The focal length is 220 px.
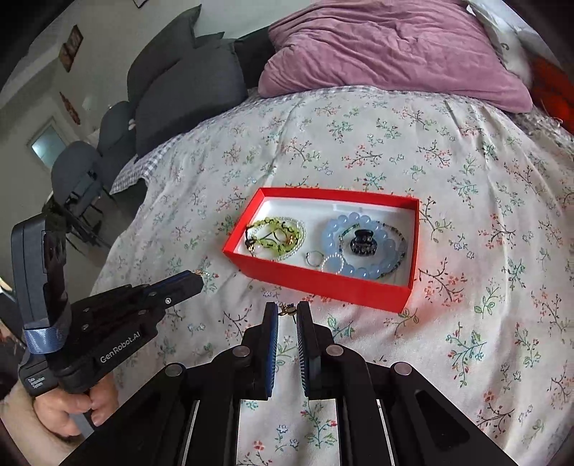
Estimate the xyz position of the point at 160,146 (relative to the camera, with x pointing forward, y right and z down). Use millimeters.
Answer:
(749, -539, -449)

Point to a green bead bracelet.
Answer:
(278, 236)

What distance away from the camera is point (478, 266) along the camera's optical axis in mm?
165

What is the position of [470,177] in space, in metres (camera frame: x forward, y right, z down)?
(0.212, 0.249, -0.101)

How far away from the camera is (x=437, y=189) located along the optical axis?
0.23 meters

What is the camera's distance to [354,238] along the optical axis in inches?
7.41

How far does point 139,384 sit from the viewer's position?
0.21 metres

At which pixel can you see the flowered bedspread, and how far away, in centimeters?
(358,151), 29.6 centimeters

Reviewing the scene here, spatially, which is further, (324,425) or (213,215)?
(213,215)

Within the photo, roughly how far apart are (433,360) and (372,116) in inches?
14.38

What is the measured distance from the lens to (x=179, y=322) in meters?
0.25

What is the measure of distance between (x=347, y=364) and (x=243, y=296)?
0.620ft

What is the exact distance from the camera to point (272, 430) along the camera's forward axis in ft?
0.51

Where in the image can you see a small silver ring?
(314, 258)

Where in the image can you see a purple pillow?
(387, 47)

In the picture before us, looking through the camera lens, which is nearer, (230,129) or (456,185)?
(456,185)

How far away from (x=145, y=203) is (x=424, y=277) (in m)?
0.74

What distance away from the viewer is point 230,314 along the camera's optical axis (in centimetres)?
23.3

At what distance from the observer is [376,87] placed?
0.40 m

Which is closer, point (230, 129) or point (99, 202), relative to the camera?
point (230, 129)

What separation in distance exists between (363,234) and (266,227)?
0.11 metres

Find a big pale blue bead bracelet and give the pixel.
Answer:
(386, 259)
